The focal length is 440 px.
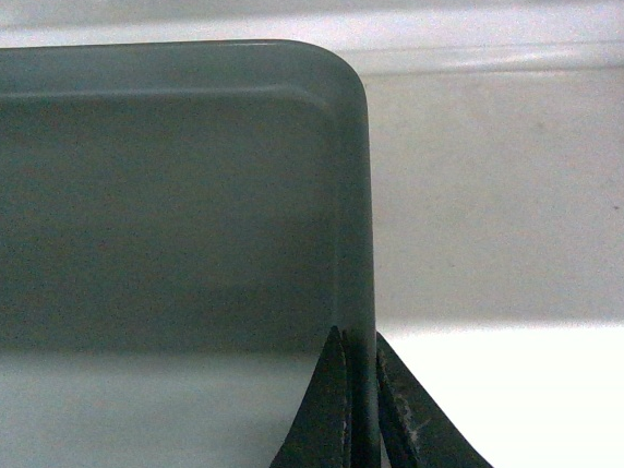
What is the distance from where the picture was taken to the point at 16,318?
0.372 feet

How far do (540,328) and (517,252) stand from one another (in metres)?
0.042

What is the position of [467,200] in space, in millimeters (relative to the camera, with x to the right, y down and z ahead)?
(85, -19, 240)

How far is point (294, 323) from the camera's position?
110 millimetres

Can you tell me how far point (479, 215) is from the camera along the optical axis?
0.233 metres

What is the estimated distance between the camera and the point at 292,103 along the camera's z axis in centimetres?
15.1

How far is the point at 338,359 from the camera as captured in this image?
8.6 centimetres

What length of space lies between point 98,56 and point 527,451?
20.9 centimetres

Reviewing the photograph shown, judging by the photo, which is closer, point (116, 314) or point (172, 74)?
point (116, 314)

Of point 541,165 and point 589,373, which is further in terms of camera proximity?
point 541,165

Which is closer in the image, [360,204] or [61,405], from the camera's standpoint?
[61,405]

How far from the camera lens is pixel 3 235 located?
0.130 meters

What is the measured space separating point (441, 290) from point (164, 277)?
0.125 m

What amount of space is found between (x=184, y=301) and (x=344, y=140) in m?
0.071

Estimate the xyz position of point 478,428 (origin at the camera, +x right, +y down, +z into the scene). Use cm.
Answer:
(6.3, 7.4, 16.4)

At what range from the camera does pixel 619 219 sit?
0.233 metres

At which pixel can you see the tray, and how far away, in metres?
(151, 193), 0.135 metres

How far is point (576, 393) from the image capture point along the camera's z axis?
175 millimetres
